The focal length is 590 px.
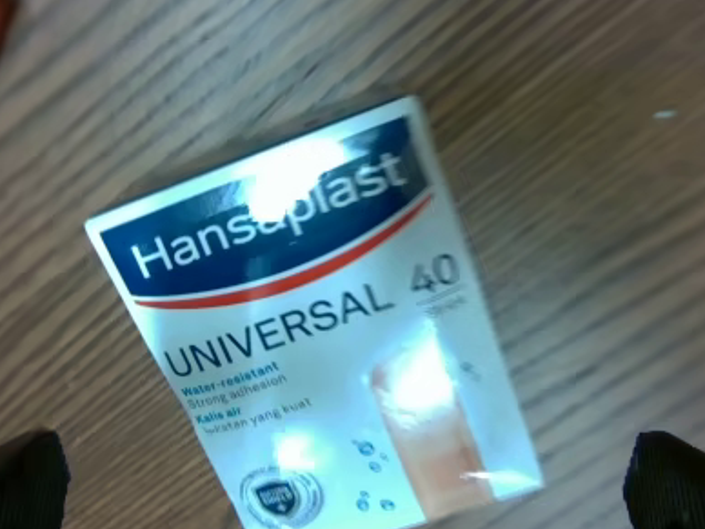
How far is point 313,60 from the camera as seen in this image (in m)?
0.155

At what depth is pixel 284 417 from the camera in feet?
0.474

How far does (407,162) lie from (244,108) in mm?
56

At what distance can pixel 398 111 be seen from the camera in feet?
0.410

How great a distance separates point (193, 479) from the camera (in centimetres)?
20.0

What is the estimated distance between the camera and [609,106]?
6.23 inches

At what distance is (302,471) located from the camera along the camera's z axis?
15.0 cm

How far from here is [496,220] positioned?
0.169 meters

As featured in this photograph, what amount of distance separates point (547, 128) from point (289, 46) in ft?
0.239

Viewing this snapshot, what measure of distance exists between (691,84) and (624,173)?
0.028 meters

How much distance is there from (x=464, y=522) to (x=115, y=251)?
14.8 centimetres

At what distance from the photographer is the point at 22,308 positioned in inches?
7.10

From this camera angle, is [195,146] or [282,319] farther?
[195,146]

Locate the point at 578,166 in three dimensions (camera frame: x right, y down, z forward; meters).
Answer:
(0.063, -0.027, 0.164)

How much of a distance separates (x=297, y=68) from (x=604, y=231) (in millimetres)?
98

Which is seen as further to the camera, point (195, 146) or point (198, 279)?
point (195, 146)

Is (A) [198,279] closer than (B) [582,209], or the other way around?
(A) [198,279]

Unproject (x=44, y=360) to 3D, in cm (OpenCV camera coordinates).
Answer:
(-9.9, 3.1, 18.6)

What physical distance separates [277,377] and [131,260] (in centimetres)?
4.3

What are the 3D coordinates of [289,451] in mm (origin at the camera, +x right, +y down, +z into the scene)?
(-16, 47, 148)

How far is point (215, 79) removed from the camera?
0.157 meters
